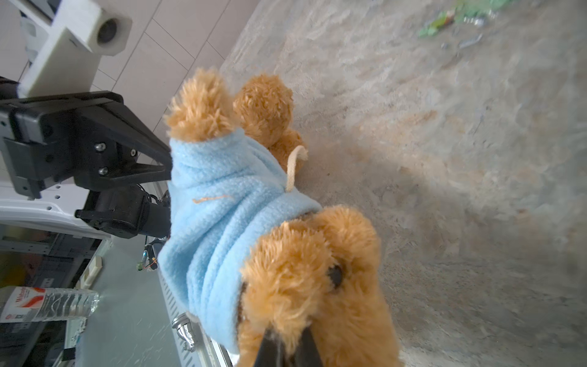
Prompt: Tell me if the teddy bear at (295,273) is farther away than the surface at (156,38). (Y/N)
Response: N

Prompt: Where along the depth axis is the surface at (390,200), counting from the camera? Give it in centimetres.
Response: Its depth is about 22 cm.

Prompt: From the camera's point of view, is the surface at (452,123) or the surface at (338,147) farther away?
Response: The surface at (338,147) is farther.

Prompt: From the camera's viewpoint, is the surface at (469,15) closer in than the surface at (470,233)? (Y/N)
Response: N

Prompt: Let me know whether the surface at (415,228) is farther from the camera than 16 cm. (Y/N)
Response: Y

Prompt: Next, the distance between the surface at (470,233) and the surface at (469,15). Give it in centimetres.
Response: Straight line: 23 cm.

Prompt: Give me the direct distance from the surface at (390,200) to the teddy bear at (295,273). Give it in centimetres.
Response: I get 18 cm.

